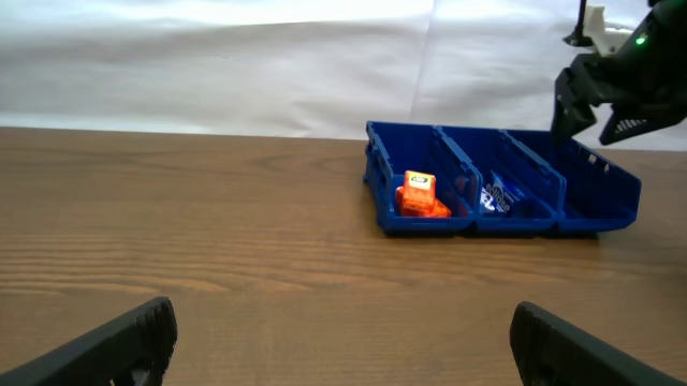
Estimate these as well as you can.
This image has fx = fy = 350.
Measured only along the gripper's pointing direction, how far away from the fingertips is the orange box located at <421, 182>? [inches] Return JSON. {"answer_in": 12.0}
How far across, left or right, is the orange box located at <421, 182> from the jaws? [inches] Return JSON. Positive means left. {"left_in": -3.1}
